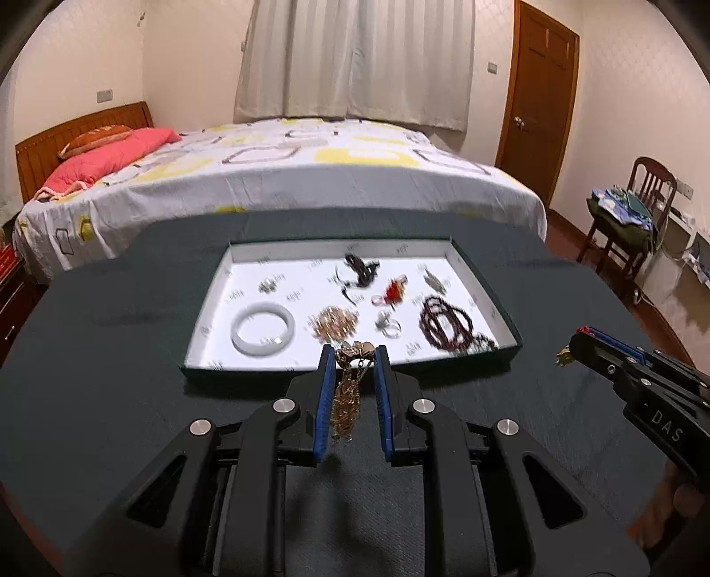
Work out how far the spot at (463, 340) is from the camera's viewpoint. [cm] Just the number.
27.3
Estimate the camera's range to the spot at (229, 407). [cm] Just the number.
20.4
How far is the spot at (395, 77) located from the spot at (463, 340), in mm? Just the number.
1881
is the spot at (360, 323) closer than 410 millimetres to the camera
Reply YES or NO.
YES
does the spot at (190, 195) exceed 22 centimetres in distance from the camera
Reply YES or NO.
YES
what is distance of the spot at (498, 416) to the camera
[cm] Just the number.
21.0
